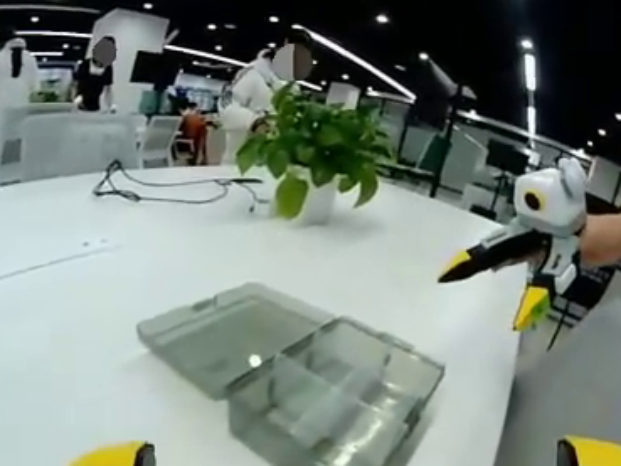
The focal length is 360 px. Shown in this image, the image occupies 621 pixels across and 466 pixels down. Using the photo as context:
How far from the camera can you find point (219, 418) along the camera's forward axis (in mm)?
242

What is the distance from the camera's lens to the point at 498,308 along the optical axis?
0.56 m

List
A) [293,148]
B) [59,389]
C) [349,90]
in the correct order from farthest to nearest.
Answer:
1. [349,90]
2. [293,148]
3. [59,389]

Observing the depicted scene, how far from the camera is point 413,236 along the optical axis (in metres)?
0.93

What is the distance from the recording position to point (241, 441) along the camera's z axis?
222mm

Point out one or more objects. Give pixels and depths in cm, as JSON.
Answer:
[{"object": "box", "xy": [313, 384], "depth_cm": 23.6}]

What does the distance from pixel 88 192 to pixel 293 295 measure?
2.106ft

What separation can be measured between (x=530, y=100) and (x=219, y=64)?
4913mm

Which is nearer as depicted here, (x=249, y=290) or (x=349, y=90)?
(x=249, y=290)

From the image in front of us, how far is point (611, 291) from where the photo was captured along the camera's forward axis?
2.16 metres

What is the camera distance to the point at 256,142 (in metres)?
0.76

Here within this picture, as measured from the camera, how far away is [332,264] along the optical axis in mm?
600

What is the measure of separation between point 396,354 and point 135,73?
12.856 feet

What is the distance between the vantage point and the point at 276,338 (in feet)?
1.03

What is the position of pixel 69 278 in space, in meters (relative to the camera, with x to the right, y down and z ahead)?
(-0.316, 0.044, 0.384)

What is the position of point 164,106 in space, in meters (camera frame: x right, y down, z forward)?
(-1.605, -1.413, 3.481)

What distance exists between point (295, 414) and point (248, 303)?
0.15 meters

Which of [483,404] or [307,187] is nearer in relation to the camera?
[483,404]
